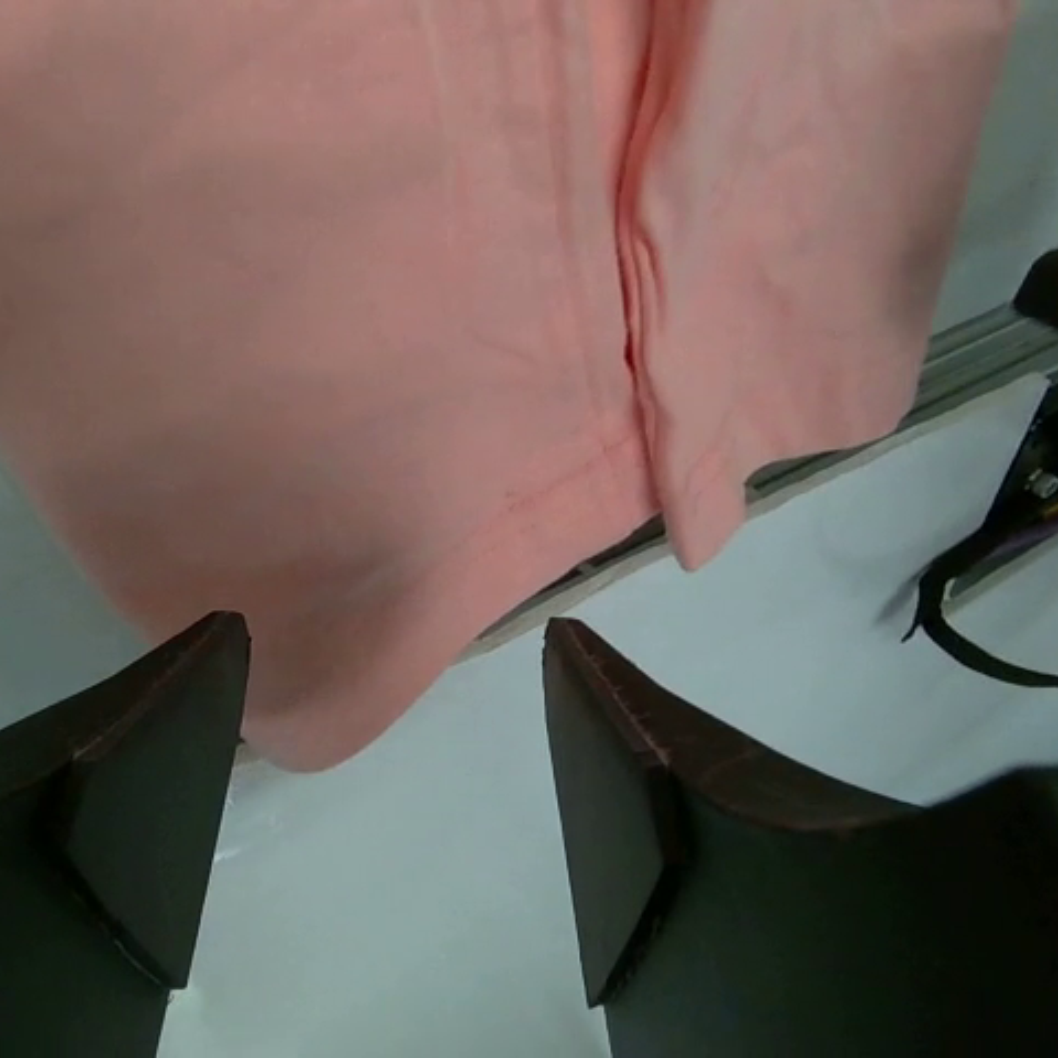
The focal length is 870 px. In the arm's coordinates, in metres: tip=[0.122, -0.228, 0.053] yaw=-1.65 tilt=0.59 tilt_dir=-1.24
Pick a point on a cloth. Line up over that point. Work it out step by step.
Cloth: pixel (342, 309)
Spot straight below the gripper: (287, 510)
Error right in the picture ≈ 0.015 m
Error up in the picture ≈ 0.040 m
Picture right, in the arm's axes = (cos(yaw), sin(yaw)) = (cos(-1.65), sin(-1.65)) = (-0.079, -0.997)
Picture up, in the arm's axes = (-sin(yaw), cos(yaw)) = (0.997, -0.079)
Move = error right × picture right + error up × picture up = 0.015 × (-0.079, -0.997) + 0.040 × (0.997, -0.079) = (0.039, -0.018) m
Target = tip + move = (0.122, -0.228) + (0.039, -0.018) = (0.161, -0.246) m
Distance to move = √(0.039² + (-0.018)²) = 0.043 m
Lined up before the move (within 0.02 m)? 0.043 ≥ 0.02, so no
